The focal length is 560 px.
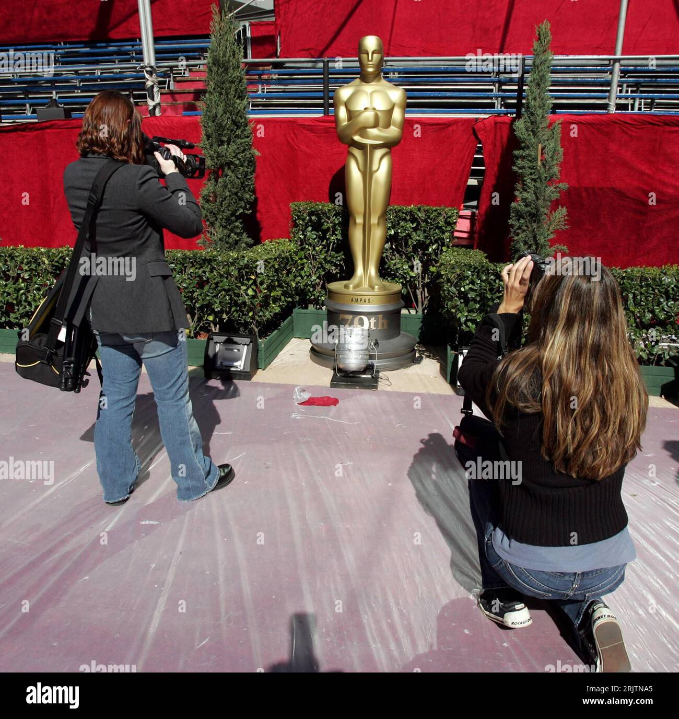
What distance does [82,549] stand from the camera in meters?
2.79

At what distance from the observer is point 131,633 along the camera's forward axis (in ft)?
7.44

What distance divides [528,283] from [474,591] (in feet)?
4.55

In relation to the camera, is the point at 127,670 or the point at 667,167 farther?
the point at 667,167

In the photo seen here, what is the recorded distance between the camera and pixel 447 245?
21.8ft

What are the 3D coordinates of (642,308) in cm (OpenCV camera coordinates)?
(263, -45, 490)

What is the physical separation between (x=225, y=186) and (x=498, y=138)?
330 centimetres

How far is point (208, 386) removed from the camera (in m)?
4.96

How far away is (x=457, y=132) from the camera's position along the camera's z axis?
707cm

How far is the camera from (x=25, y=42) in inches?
624

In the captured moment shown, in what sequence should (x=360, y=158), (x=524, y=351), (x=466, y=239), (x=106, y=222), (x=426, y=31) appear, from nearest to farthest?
1. (x=524, y=351)
2. (x=106, y=222)
3. (x=360, y=158)
4. (x=466, y=239)
5. (x=426, y=31)

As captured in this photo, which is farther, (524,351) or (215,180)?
(215,180)

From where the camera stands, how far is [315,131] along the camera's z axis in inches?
289

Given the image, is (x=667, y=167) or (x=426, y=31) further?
(x=426, y=31)

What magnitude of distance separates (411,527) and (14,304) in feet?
16.5

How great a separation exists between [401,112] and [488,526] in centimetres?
454

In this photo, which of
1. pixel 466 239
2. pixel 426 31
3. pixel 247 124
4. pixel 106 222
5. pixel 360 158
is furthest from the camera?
pixel 426 31

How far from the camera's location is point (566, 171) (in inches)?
267

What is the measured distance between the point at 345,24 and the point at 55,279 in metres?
10.1

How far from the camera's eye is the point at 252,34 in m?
19.8

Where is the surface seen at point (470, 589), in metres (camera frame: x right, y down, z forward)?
(0.59, 1.03, 2.54)

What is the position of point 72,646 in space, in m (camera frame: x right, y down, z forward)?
(-1.04, 1.12, 2.21)

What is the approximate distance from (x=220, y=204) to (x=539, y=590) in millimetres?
5747
